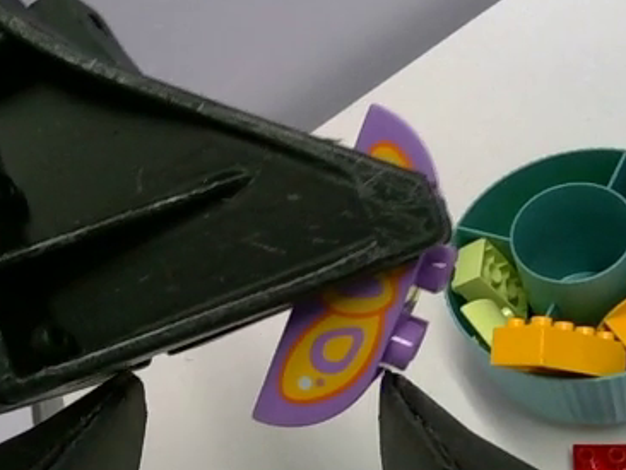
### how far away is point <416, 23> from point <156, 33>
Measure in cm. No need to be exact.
about 26 cm

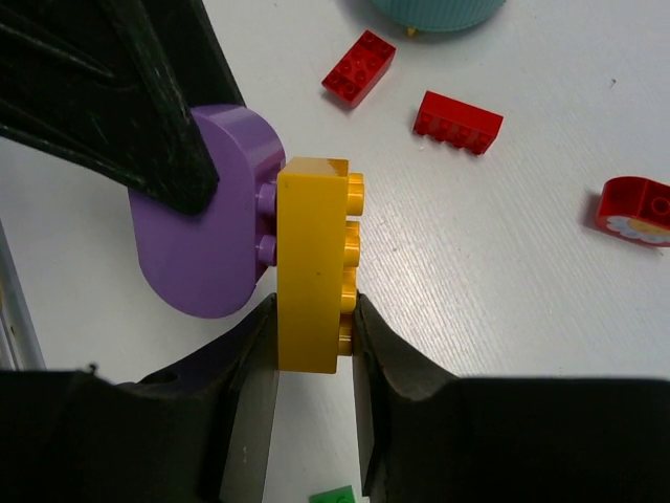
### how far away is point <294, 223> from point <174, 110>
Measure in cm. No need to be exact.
about 4 cm

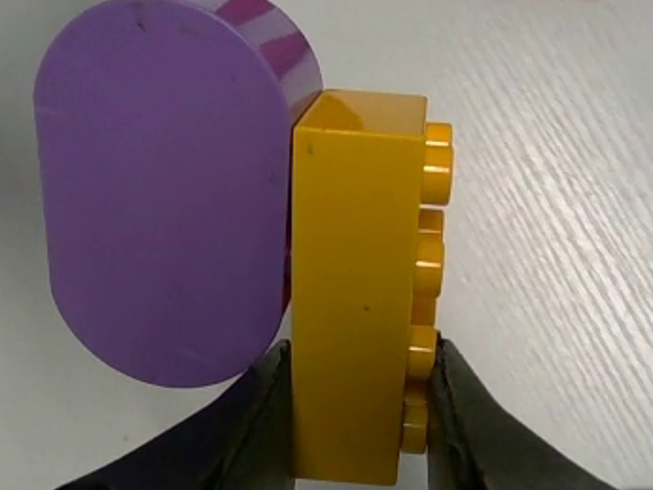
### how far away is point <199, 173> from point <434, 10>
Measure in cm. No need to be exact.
about 22 cm

